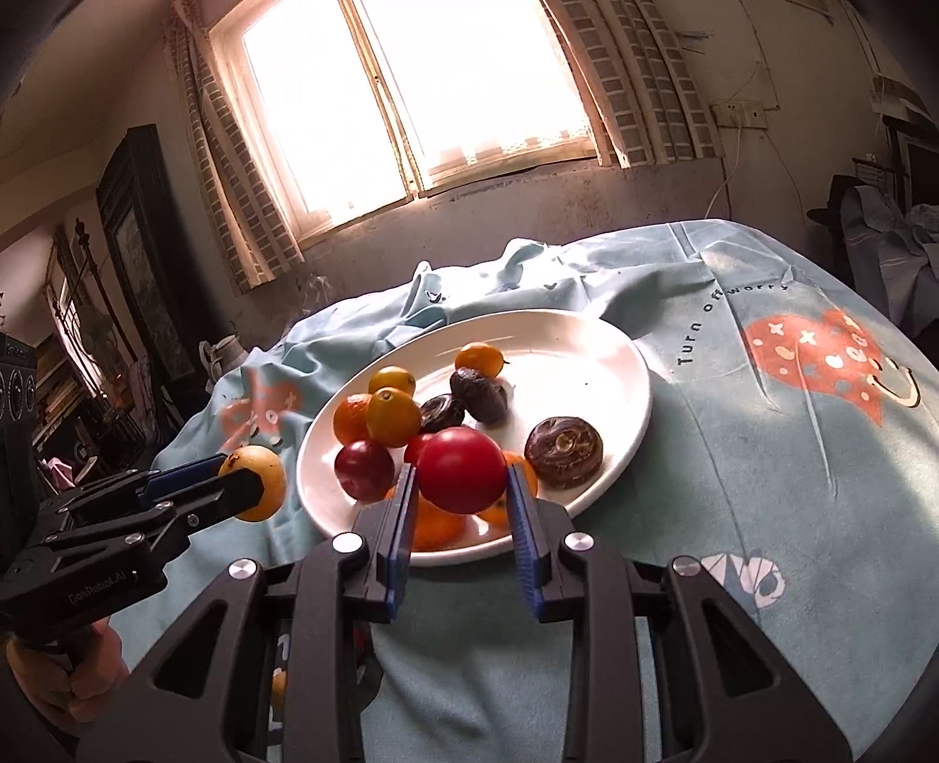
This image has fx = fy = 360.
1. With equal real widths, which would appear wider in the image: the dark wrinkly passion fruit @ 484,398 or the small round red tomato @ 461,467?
The small round red tomato
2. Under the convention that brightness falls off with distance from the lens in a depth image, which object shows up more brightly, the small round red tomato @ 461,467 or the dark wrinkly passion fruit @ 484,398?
The small round red tomato
